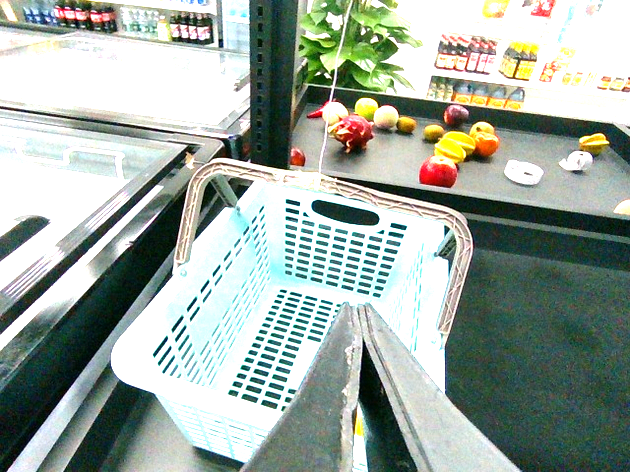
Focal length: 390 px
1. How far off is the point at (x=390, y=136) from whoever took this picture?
In camera coordinates, the point at (x=390, y=136) has a depth of 133.4 centimeters.
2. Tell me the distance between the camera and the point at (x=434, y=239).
The point at (x=434, y=239) has a depth from the camera of 52.0 centimeters.
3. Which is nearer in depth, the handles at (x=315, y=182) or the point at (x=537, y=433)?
Of the handles at (x=315, y=182) and the point at (x=537, y=433), the one in front from the camera's view is the handles at (x=315, y=182).
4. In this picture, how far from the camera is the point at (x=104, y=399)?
The range from the camera to the point at (x=104, y=399) is 42.9 centimeters.
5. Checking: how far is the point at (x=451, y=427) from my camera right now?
The point at (x=451, y=427) sits 6.1 centimeters from the camera.
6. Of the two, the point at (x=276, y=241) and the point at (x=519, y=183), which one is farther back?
When the point at (x=276, y=241) and the point at (x=519, y=183) are compared by camera distance, the farther is the point at (x=519, y=183).
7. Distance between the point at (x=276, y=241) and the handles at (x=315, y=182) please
The distance from the point at (x=276, y=241) to the handles at (x=315, y=182) is 29.6 centimeters.
